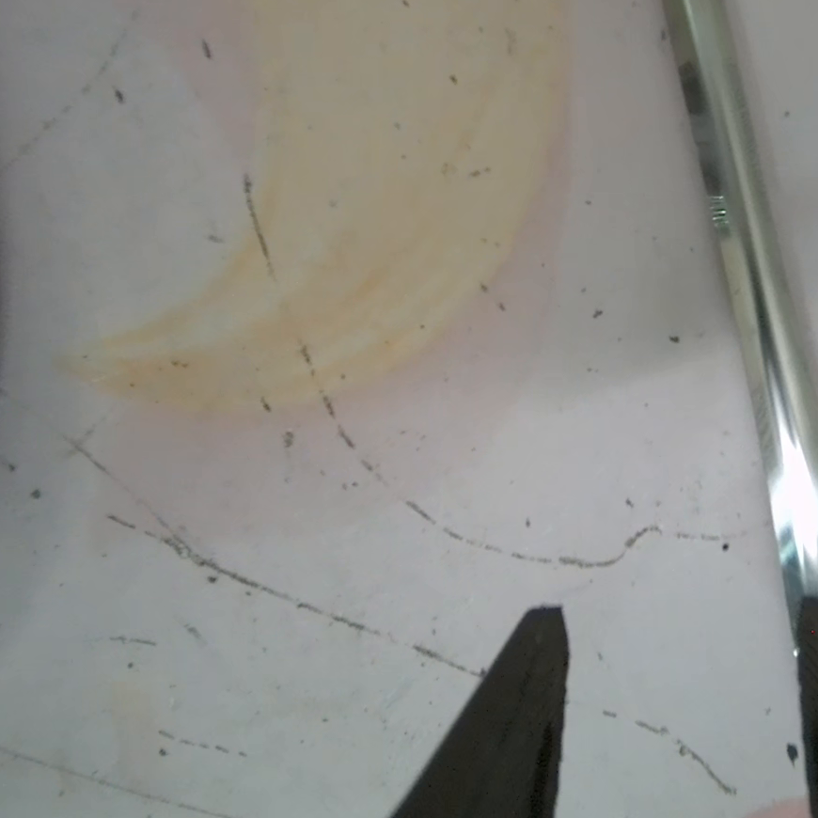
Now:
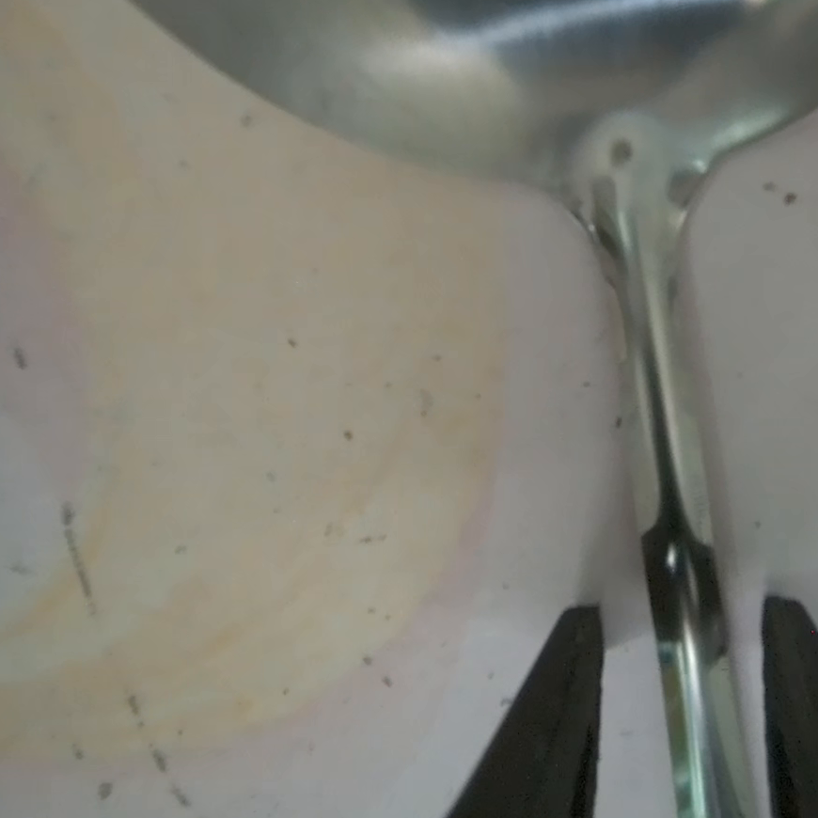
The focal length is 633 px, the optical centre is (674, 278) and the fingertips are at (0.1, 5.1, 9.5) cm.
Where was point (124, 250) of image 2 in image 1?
out of view
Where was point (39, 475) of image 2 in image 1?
[225, 151]
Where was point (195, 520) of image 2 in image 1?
[342, 174]
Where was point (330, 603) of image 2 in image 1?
[450, 237]
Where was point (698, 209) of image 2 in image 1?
out of view
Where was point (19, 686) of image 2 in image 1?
[219, 347]
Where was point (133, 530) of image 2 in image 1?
[296, 191]
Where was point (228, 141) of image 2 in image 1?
out of view
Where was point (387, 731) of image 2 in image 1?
[504, 354]
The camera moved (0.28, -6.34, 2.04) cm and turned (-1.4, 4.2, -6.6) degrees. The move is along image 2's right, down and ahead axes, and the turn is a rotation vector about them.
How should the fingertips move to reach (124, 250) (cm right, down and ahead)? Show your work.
Same point in image 1: out of view, so can't triangulate
Depth ≈ 8.6 cm
Right of the camera = (x - centre x) × depth / focal length = (124 - 674) × 8.6 / 633 = -7.5 cm
Down from the camera = (y - centre y) × depth / focal length = (250 - 278) × 8.6 / 633 = -0.4 cm
From the fingertips = (right, down, depth) - fingertips = (-7.5, -0.4, 8.6) - (0.1, 5.1, 9.5) = (-7.6, -5.5, -0.9) cm
Between the fingers? no
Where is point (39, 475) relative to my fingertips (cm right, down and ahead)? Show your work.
Same point in image 1: (225, 151)
Lens distortion: small
Without the rotation = (225, 151) rotated by (1.4, -4.2, 6.6) degrees = (168, 70)
Shift in y = 70 - 475 = -405 px
Pixels from centre = 70 - 278 = -208 px
Depth = (focal length × move down - pixels from centre × move ahead) / shift = (633 × (-6.34) - (-208) × 2.04) / (-405) = (-4013.22 - (-424.32)) / (-405) = -3588.9 / (-405) = 8.9 cm
Right of the camera ≈ -8.9 cm
Down from the camera ≈ 2.6 cm
From the fingertips = (right, down, depth) - fingertips = (-8.9, 2.6, 8.9) - (0.1, 5.1, 9.5) = (-9.0, -2.5, -0.6) cm
Between the fingers? no
